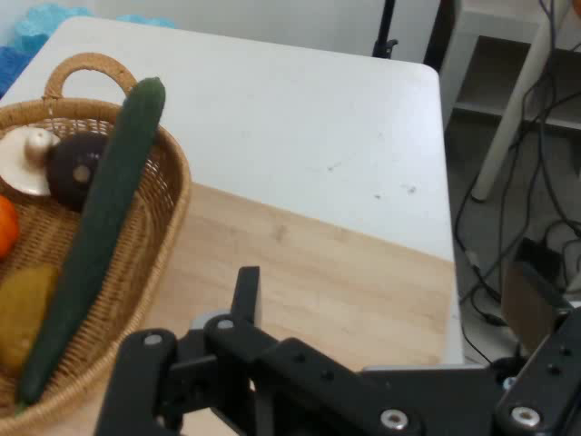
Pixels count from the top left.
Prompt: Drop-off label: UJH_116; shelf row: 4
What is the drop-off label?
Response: The drop-off label is UJH_116.

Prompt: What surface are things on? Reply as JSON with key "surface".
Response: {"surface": "white table with a light wood-look area"}

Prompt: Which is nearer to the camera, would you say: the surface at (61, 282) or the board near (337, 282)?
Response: the surface at (61, 282)

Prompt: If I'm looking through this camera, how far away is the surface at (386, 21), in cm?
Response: ~100.2 centimeters

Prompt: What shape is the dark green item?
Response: Long and cylindrical

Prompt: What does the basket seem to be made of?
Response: It seems to be made of woven wicker.

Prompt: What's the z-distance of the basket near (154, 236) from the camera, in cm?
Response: ~57.0 centimeters

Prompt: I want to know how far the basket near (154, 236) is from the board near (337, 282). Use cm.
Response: ~19.5 centimeters

